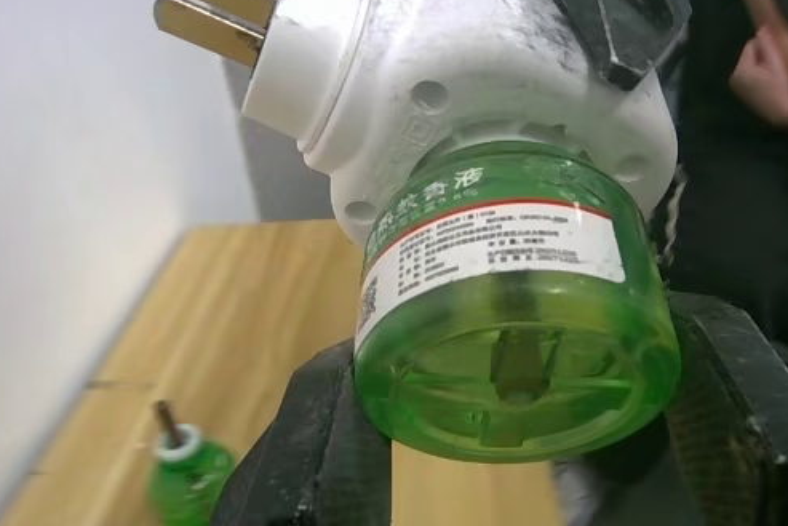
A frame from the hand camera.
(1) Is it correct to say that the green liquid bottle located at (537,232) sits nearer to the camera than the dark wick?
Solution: yes
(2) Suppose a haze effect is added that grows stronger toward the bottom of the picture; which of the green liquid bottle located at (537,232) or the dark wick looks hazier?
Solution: the dark wick
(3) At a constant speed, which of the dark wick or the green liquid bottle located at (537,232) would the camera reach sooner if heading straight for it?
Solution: the green liquid bottle
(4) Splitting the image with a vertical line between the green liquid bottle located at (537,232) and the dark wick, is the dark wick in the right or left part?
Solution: left
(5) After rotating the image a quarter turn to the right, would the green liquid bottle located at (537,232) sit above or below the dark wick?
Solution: below
